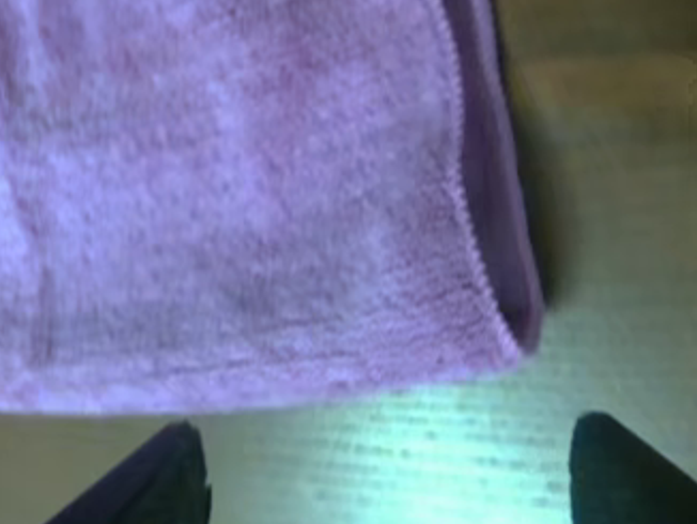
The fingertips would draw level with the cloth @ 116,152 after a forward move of 12.6 cm.
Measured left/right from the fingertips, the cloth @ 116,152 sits 7.9 cm left.
